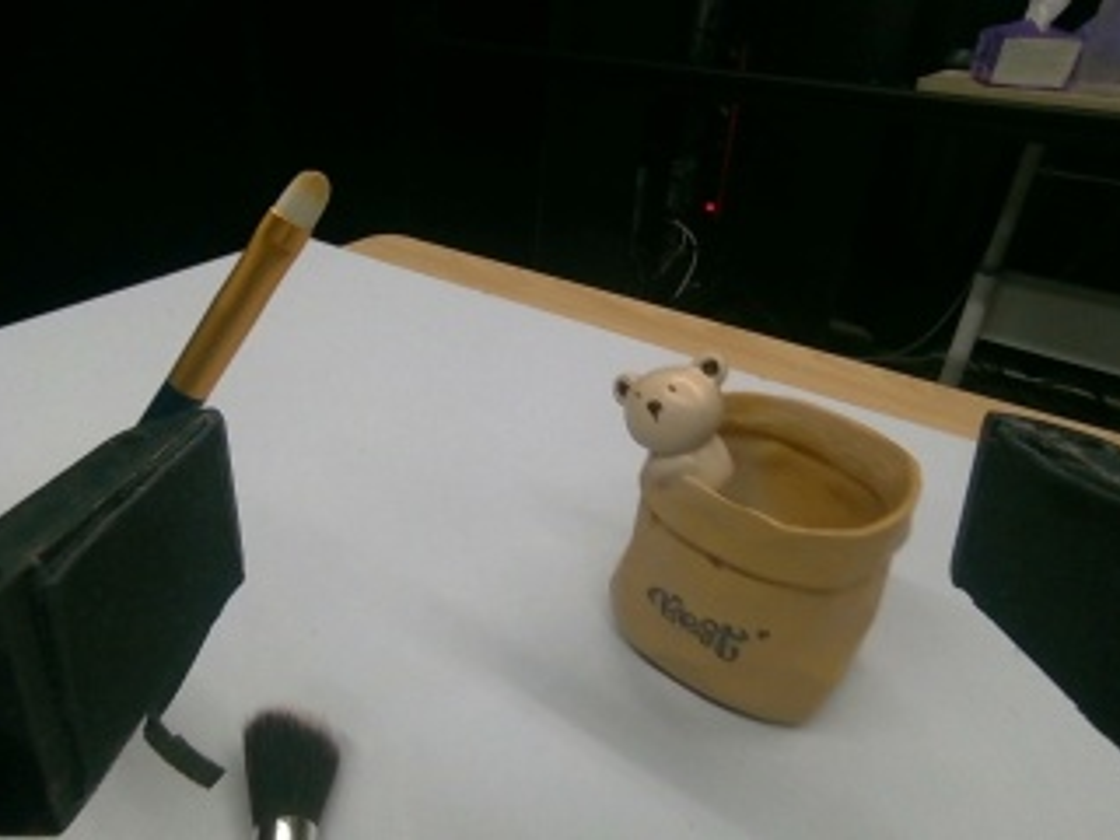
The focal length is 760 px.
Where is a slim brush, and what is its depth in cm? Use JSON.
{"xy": [292, 743], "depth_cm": 20.8}
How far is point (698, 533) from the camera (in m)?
0.212
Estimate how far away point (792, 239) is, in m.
1.661
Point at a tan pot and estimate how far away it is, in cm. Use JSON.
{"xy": [750, 579], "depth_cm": 20.6}
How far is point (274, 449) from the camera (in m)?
0.359
